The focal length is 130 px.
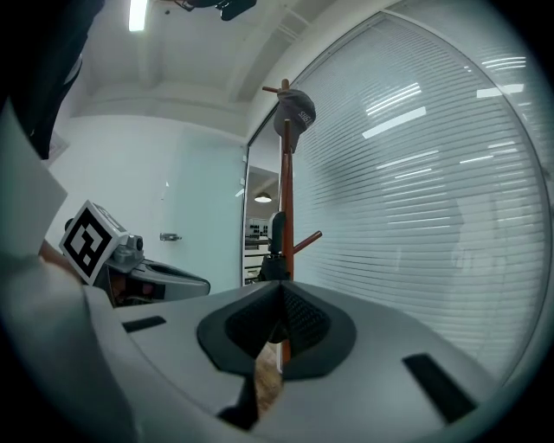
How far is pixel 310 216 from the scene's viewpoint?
2.061 ft

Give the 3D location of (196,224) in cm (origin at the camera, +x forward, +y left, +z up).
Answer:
(129.9, 91.0, -6.2)

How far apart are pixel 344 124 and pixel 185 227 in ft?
5.23

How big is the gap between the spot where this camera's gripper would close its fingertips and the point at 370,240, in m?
0.42

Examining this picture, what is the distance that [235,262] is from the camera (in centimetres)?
149.2

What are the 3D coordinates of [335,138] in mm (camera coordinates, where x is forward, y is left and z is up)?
(527, -264, 379)

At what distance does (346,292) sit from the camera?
0.43 m

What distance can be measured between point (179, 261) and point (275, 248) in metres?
1.42

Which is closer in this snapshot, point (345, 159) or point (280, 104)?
point (280, 104)

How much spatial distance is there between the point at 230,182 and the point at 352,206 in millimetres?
1481

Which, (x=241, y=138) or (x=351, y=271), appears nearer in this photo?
(x=351, y=271)

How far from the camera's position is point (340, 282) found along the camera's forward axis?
0.46 metres

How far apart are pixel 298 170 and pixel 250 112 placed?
1.88 m

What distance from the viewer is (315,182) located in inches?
24.30

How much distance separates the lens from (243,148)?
170.8cm

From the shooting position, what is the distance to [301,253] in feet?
2.12

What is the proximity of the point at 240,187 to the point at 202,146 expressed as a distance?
0.73 metres

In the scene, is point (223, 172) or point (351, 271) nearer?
point (351, 271)

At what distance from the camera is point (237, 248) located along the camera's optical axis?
153.3 centimetres

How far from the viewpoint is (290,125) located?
0.29m

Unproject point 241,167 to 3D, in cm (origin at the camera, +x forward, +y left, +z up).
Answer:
(166.0, 50.9, 69.6)

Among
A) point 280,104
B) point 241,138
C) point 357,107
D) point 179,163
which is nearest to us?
point 280,104

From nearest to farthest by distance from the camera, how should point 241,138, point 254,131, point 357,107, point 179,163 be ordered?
1. point 357,107
2. point 179,163
3. point 254,131
4. point 241,138

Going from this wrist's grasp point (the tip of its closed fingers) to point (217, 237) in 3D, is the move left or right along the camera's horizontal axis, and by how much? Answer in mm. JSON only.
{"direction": "left", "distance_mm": 697}

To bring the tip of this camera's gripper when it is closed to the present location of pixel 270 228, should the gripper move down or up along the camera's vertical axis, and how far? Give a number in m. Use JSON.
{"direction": "up", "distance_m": 0.031}

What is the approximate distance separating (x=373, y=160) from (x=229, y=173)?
61.95 inches

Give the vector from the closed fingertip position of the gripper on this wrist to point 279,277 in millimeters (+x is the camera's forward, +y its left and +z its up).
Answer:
(161, -8, -73)
